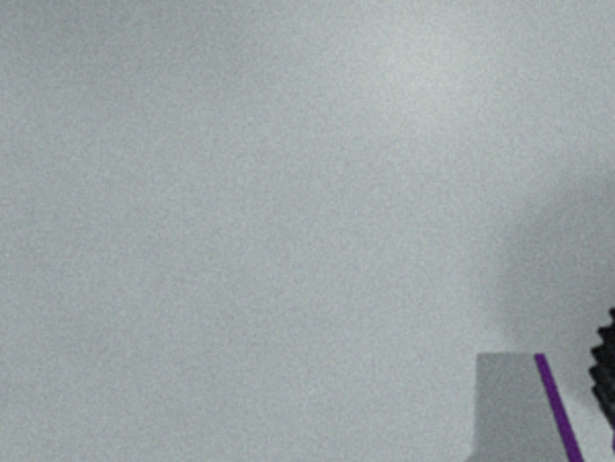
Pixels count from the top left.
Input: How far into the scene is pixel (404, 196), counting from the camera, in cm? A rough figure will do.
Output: 13 centimetres.
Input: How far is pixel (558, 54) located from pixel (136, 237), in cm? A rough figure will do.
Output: 10 centimetres.
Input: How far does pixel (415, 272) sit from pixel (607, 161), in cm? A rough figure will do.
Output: 5 centimetres.
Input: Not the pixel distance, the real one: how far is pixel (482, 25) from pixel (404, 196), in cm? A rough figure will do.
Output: 4 centimetres.
